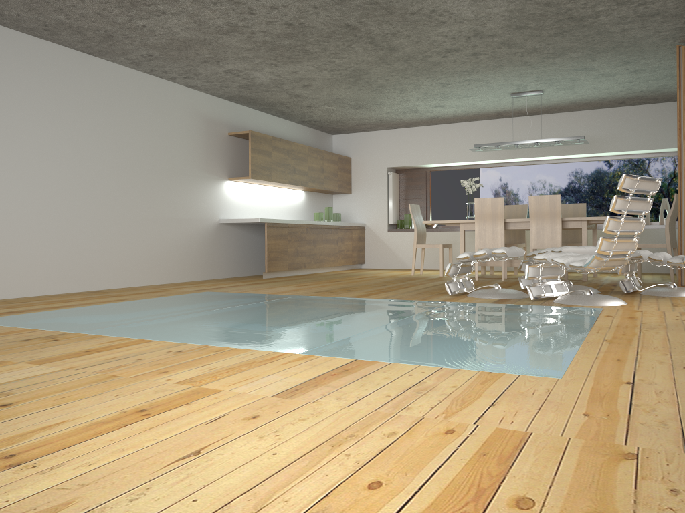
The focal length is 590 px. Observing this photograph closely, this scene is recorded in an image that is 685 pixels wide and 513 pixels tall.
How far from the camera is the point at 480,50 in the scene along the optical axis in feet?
20.0

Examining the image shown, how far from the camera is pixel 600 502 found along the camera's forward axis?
3.73 ft

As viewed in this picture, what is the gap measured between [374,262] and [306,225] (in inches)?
84.7

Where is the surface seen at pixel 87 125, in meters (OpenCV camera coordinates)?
(-2.63, -1.17, 6.11)

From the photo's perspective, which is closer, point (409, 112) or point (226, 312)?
point (226, 312)

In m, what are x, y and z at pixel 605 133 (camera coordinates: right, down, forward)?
(3.92, -1.57, 8.84)

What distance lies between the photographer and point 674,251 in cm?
707

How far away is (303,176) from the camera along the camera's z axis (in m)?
9.23

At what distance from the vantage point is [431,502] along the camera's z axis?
45.0 inches

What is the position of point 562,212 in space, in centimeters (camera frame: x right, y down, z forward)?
(322, -38, 866)

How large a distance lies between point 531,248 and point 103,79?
5157 millimetres

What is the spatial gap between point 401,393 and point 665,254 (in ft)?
14.6

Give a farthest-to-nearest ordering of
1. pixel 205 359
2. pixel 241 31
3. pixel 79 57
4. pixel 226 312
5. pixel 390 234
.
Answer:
pixel 390 234 > pixel 79 57 > pixel 241 31 > pixel 226 312 > pixel 205 359

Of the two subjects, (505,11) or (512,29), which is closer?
(505,11)

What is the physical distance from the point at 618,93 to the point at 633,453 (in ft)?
25.0

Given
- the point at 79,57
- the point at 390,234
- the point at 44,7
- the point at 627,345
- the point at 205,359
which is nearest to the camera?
the point at 205,359

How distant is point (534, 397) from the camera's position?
190 cm

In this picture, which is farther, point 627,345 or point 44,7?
point 44,7

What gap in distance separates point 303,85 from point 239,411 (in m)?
6.14

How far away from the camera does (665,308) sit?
4277 mm

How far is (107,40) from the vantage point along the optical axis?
18.7 ft

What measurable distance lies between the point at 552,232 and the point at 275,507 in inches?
251

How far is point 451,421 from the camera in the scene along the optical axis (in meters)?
1.65
